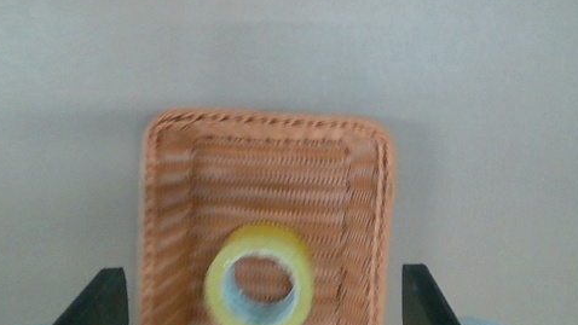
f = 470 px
For the fingertips to be even with the tape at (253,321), the arm must advance 31.2 cm.
The lateral and vertical move bringing the gripper in line with the tape is 3.1 cm left and 21.1 cm down.
